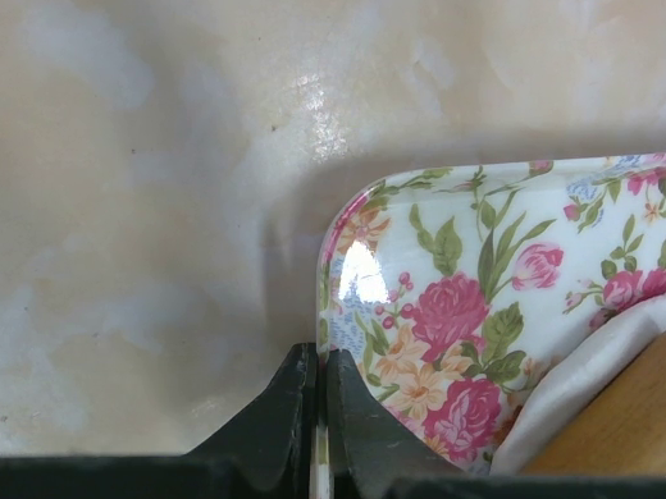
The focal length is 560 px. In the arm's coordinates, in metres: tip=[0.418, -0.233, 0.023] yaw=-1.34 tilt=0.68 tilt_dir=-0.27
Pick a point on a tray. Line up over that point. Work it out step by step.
Tray: at (484, 260)
Going straight down, the gripper lands at: (312, 356)
Error right in the picture ≈ 0.053 m
Error up in the picture ≈ 0.024 m
Picture right, in the arm's axes = (cos(yaw), sin(yaw)) = (cos(-1.34), sin(-1.34)) = (0.229, -0.973)
Picture up, in the arm's axes = (-sin(yaw), cos(yaw)) = (0.973, 0.229)
Move = error right × picture right + error up × picture up = 0.053 × (0.229, -0.973) + 0.024 × (0.973, 0.229) = (0.035, -0.046) m
New position = tip + move = (0.418, -0.233) + (0.035, -0.046) = (0.453, -0.279) m
Length of the move = √(0.035² + (-0.046)²) = 0.058 m
Lined up before moving (within 0.02 m)? 0.058 ≥ 0.02, so no
